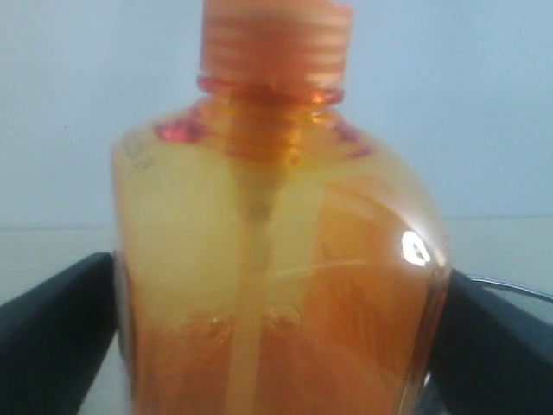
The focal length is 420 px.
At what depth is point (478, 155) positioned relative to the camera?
1.815 ft

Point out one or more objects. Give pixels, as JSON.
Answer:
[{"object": "bottle", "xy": [276, 286]}]

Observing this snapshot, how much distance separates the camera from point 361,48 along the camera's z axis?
45.6 centimetres

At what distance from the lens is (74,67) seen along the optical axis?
1.328 feet

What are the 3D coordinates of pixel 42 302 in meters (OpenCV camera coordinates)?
(-0.046, 0.022, 0.084)

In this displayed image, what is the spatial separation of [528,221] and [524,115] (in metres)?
0.158

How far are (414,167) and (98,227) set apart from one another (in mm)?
386

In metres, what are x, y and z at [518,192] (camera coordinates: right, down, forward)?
(0.338, 0.006, 0.597)

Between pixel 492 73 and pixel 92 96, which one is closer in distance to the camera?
pixel 92 96

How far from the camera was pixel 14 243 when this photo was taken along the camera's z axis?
0.440 metres

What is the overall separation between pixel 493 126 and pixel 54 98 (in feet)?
1.648

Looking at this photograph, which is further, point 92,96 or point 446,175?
point 446,175

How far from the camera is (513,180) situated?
585 millimetres

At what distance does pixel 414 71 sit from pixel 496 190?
0.225m

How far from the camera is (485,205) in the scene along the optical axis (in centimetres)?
59.5

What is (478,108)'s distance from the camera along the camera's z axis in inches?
20.51

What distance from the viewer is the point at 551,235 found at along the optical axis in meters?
0.566
